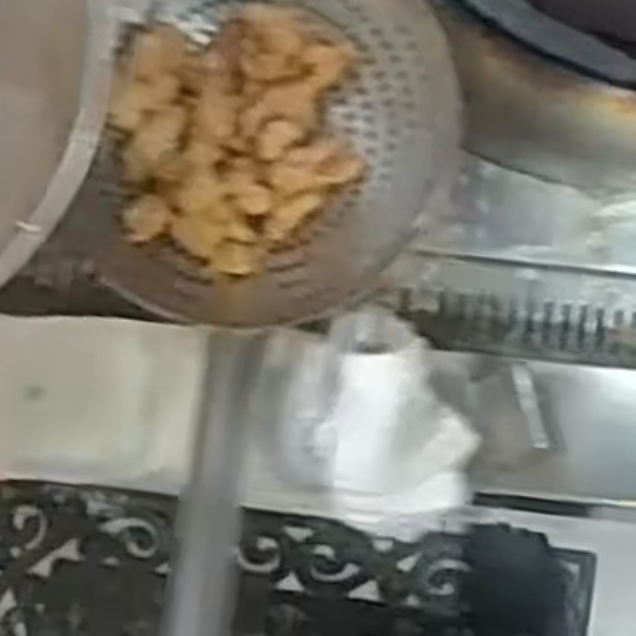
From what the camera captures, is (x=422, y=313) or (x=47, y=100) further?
(x=422, y=313)

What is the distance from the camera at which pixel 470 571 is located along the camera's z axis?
1.514m

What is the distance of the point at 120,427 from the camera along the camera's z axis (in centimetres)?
73.9

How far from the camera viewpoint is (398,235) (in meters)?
0.736

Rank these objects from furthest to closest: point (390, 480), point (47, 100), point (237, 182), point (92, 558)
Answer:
point (92, 558) > point (237, 182) > point (390, 480) > point (47, 100)

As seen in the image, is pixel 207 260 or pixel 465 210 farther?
pixel 465 210

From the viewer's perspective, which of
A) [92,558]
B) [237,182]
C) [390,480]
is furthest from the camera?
[92,558]

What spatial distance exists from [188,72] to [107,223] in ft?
0.340

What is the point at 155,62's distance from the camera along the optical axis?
772 mm

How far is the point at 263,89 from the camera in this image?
775mm

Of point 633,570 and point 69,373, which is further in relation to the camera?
point 633,570

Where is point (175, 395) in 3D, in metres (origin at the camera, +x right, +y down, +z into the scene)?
(-0.081, 0.044, 0.736)

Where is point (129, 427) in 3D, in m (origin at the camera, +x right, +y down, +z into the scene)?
(-0.108, 0.063, 0.740)

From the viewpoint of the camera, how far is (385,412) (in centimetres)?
69.0

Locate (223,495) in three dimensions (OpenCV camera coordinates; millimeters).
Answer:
(-49, 93, 671)

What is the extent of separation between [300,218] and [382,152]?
2.59 inches

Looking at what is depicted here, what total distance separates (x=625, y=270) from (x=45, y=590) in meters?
0.909

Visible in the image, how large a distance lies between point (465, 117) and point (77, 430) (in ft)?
0.952

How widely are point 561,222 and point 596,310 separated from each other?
0.063 meters

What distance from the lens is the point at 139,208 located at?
30.05 inches

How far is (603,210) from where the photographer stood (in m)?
0.846

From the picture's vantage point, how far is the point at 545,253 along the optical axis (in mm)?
844

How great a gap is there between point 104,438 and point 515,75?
31.9 cm
